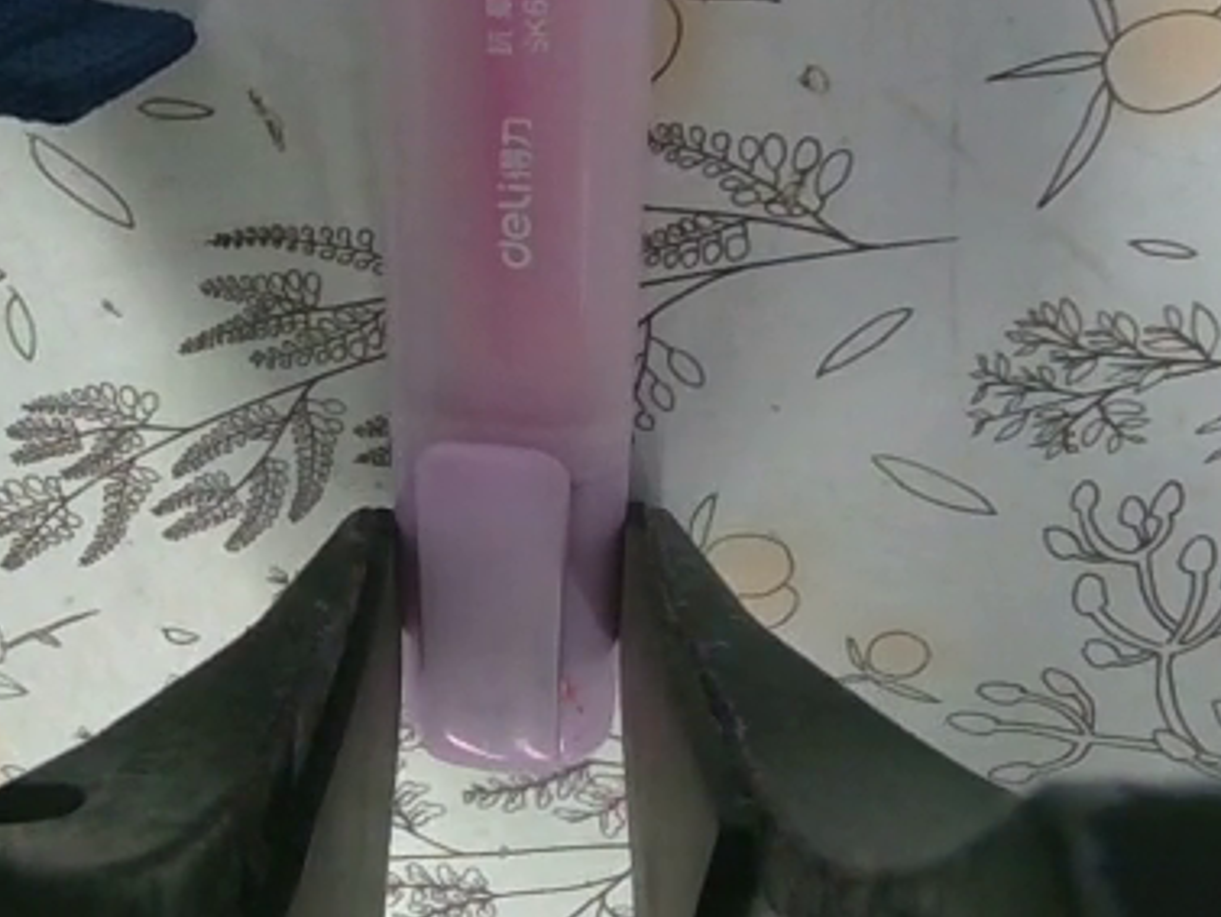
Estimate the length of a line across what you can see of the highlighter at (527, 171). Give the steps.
Physical span ≈ 2.2 cm
Opposite edges: (384, 168), (640, 174)
Span in pixels = √((640 - 384)² + (174 - 168)²) = 256 px
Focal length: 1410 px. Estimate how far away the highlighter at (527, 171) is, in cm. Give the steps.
Depth = focal length × physical span / span in pixels = 1410 × 2.2 / 256 = 12.1 cm
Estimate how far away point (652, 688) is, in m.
0.111
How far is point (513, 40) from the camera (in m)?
0.111
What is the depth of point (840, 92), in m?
0.125
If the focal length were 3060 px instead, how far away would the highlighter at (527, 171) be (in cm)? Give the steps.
Depth = focal length × physical span / span in pixels = 3060 × 2.2 / 256 = 26.3 cm
